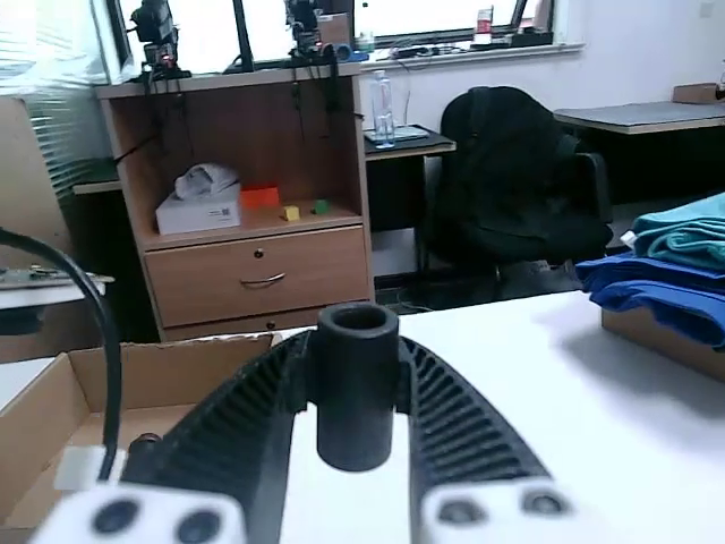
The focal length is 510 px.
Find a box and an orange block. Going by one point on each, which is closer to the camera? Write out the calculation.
Box: pixel (215, 212), depth: about 100.7 cm
Orange block: pixel (255, 197), depth: about 111.1 cm
Depths: 100.7 < 111.1
Closer: box
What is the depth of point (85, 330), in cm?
111.3
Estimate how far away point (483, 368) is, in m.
0.350
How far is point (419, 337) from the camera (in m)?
0.394
